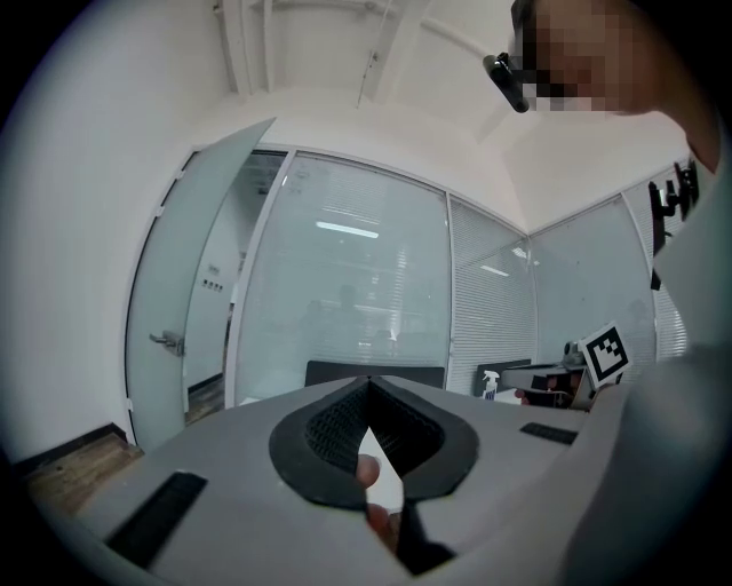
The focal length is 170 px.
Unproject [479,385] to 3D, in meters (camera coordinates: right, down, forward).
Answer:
(0.813, 0.678, 1.034)

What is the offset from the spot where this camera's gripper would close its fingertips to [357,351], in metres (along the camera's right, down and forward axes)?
(-0.064, 0.272, 0.793)

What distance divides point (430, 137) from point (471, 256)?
139.5 cm

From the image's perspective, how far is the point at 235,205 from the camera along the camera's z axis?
6.614ft

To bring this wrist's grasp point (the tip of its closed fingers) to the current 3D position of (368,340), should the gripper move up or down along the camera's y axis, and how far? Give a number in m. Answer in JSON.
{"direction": "down", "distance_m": 0.214}

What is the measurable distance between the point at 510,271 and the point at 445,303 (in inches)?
36.51

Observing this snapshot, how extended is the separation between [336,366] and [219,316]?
247.7cm

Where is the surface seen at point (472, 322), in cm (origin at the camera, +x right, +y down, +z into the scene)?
(76.9, 22.1, 113.9)

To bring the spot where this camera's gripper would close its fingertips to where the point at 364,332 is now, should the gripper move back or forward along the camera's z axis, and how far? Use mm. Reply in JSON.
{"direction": "forward", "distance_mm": 820}

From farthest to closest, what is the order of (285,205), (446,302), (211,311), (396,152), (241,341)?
(211,311) → (396,152) → (446,302) → (285,205) → (241,341)

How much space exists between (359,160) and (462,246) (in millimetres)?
1029

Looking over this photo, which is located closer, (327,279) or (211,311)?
(327,279)

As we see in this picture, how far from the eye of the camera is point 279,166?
1039 millimetres

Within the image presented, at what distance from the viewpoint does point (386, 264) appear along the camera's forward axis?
3.376 feet

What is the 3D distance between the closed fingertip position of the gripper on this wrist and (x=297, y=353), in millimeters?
848

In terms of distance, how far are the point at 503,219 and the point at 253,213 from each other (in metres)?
3.720

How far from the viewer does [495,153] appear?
1.821 m

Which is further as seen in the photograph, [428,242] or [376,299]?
[428,242]

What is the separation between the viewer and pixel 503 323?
1230 millimetres

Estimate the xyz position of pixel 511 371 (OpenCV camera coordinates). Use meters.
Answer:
(0.231, 0.128, 0.215)

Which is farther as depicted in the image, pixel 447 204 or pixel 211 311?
pixel 211 311

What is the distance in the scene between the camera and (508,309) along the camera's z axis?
127.2cm

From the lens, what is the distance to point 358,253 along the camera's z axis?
39.27 inches

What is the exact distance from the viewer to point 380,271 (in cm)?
101.2

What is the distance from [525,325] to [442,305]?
108.8 cm

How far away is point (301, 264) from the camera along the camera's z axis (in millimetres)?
906

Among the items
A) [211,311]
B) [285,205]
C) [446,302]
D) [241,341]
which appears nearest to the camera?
[241,341]
